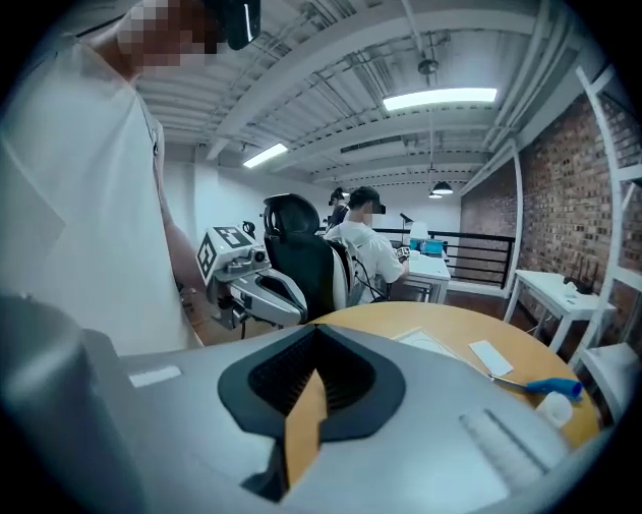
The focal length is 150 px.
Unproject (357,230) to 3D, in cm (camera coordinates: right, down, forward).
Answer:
(21.9, -15.8, 89.5)

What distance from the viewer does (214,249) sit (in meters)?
0.183

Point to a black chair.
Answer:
(299,249)

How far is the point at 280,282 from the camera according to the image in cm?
23.1

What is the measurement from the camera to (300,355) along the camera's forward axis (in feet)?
0.289

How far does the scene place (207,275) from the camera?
0.191 m

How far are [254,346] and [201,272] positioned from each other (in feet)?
0.634

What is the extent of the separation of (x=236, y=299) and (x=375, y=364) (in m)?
0.190

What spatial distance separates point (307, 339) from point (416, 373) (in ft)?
0.219

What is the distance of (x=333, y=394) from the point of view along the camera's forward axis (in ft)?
0.273

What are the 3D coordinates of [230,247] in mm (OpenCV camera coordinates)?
(-127, -12, 197)

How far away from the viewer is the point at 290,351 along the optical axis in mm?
78

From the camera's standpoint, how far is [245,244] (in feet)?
0.747

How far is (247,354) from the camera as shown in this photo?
65 mm

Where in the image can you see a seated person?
[366,249]
